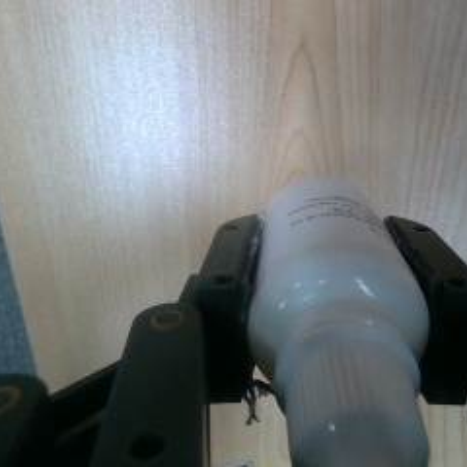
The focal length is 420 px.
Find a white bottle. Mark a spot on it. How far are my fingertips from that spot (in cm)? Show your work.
Where the fingertips would meet: pixel (312, 257), depth ≈ 11.2 cm
White bottle: pixel (339, 320), depth ≈ 6.6 cm
Ahead = object depth - fingertip depth = 6.6 - 11.2 = -4.6 cm
Right of the fingertips ≈ 0.0 cm
Down from the fingertips ≈ 0.7 cm
Total distance = sqrt(ahead^2 + right^2 + down^2) = sqrt((-4.6)^2 + 0.0^2 + 0.7^2) = 4.7 cm
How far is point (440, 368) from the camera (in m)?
0.078
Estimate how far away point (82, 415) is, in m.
0.066
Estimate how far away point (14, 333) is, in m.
0.914
